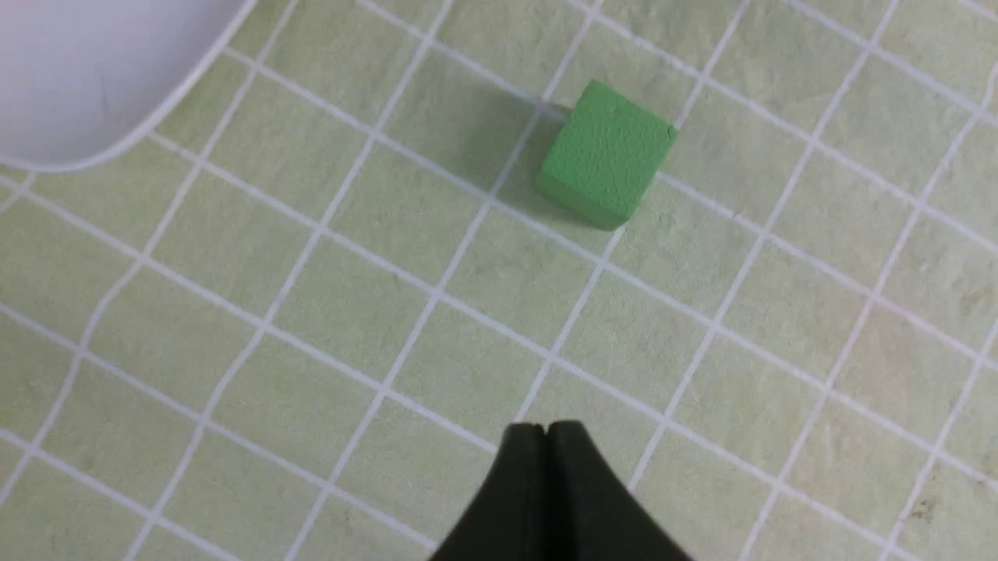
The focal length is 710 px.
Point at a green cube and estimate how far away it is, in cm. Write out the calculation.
Position in the image: (604, 160)
Endpoints: (560, 132), (649, 183)
Size in the image = √((649 − 560)² + (183 − 132)²) = 103 px
Actual size ≈ 3.3 cm
Depth = focal length × actual size / size in the image = 710 × 3.3 / 103 = 22.7 cm
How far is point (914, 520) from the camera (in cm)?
26.7
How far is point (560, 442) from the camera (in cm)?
10.5
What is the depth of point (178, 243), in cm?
25.8
